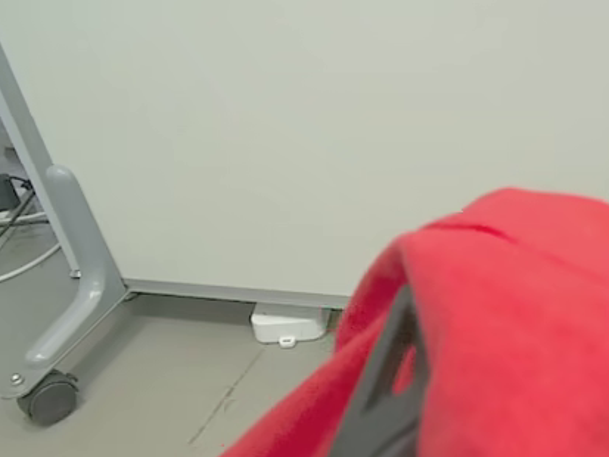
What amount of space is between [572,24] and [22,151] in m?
0.68

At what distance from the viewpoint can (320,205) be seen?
0.80 metres

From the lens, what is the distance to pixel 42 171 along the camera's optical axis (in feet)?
3.09

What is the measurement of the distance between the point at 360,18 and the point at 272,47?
9.9 centimetres

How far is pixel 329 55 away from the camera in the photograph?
69.5 centimetres

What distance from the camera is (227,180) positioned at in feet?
2.74

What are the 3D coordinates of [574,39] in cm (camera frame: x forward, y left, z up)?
(58.5, -22.5, 16.1)

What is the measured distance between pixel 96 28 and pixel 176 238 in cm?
25.4

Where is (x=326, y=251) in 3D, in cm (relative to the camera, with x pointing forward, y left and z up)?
(83.4, -2.5, -2.7)

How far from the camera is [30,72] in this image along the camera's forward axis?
2.841 ft

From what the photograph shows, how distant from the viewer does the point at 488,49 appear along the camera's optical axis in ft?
2.04

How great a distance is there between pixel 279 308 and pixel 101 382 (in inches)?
9.27

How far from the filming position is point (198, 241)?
907 millimetres

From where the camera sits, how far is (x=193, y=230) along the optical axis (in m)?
0.90

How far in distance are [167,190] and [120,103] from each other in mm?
109

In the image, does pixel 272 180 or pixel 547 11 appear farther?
pixel 272 180

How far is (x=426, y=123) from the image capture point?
2.259ft

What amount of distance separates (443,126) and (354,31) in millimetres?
118

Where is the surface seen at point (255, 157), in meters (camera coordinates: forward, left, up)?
(0.799, 0.050, 0.075)
